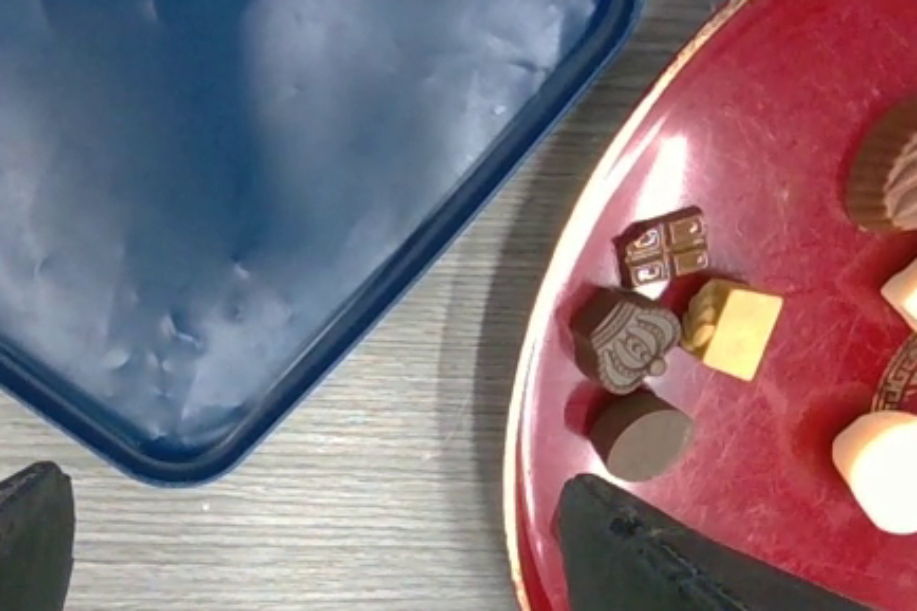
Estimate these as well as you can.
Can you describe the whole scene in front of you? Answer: A blue tray with rounded corners sits at the upper left on a pale, wood-grain surface, and a round red plate with a gold-coloured rim is on the right. Several small chocolate-like pieces in brown, yellow and cream rest on the plate. The dark tips of your gripper show at the bottom of the view.
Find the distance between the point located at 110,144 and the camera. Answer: Approximately 22.7 centimeters
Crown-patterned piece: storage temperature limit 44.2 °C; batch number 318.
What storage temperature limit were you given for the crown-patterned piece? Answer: 44.2 °C
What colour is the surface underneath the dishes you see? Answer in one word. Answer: Grey
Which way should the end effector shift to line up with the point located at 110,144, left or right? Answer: Left
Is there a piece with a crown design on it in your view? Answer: Yes, there is a piece with a crown design.
